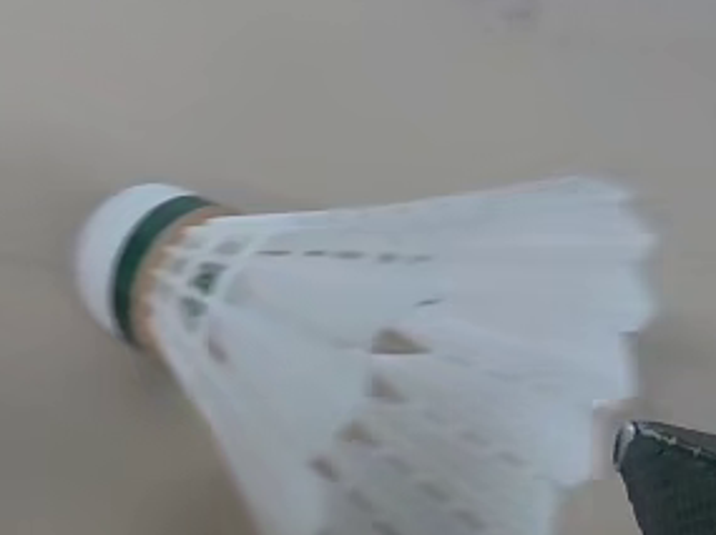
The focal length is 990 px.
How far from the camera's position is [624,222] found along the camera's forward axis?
0.503ft

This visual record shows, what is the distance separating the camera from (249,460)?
133 millimetres

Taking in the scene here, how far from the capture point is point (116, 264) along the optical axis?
0.154m

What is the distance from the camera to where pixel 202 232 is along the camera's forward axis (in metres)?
0.154

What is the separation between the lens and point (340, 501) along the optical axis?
12.9 centimetres

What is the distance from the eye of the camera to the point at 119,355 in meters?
0.169

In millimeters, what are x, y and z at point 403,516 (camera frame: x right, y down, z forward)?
(6, 33, 130)

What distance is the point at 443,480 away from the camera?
13.2cm

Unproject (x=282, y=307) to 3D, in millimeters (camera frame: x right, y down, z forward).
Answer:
(-11, 6, 142)

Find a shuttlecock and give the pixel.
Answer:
(393, 385)

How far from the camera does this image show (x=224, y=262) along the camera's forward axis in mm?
149
